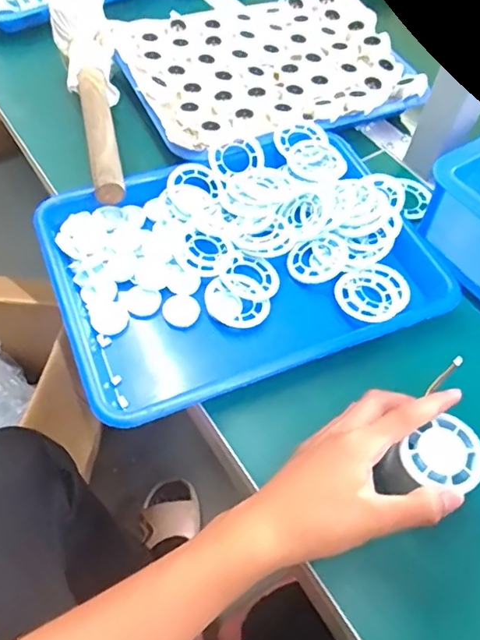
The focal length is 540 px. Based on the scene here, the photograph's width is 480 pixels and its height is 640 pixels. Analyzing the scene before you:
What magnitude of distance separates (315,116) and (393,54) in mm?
165

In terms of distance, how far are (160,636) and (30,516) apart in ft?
1.192

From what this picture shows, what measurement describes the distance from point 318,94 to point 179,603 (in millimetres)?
532

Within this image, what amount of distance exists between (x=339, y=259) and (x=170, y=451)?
75.3cm

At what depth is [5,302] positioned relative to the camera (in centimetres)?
86.3

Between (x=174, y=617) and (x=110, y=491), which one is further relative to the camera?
(x=110, y=491)

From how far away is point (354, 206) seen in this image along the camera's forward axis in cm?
51.9

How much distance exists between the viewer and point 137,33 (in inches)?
26.59

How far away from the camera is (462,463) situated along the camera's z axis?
37.3 centimetres

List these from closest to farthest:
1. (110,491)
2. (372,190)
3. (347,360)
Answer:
(347,360)
(372,190)
(110,491)

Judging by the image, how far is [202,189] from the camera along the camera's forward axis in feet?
1.786

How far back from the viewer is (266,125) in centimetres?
58.8

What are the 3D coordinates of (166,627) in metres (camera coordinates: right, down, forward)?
(-0.045, 0.188, 0.334)

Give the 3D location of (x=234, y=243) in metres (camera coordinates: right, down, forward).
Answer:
(-0.005, -0.072, 0.510)

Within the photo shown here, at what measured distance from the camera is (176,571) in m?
0.340

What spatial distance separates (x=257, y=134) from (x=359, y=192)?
0.132 meters

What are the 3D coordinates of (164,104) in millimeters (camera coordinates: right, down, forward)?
(-84, -240, 595)

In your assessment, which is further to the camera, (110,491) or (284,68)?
(110,491)

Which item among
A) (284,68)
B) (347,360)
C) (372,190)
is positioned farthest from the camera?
(284,68)

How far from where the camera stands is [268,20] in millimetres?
702

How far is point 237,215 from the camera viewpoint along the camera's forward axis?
523mm

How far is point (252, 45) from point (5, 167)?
989 millimetres

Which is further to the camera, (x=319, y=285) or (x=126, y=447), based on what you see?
(x=126, y=447)
